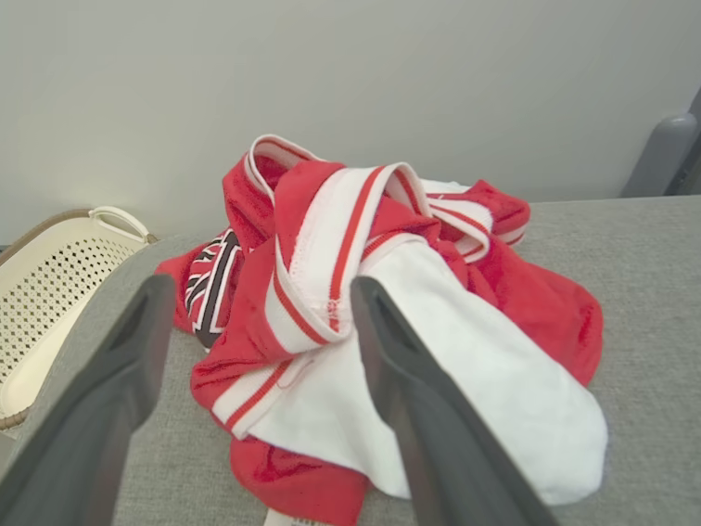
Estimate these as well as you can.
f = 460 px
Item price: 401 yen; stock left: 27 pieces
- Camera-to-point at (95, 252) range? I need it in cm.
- About 65.2cm.
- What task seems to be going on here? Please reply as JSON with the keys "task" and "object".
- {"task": "handling crumpled clothing with a gripper", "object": "red and white garment"}
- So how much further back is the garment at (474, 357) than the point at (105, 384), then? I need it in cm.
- About 9.6cm.
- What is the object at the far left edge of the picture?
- It is a cream-coloured plastic basket with small holes in it and a handle.
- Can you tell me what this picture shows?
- A crumpled red and white piece of clothing with striped trim lies on a grey surface between two dark gripper fingers, with a cream basket off to the left.
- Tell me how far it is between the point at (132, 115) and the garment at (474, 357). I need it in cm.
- About 50.7cm.
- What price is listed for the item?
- The listed price is 401 yen.
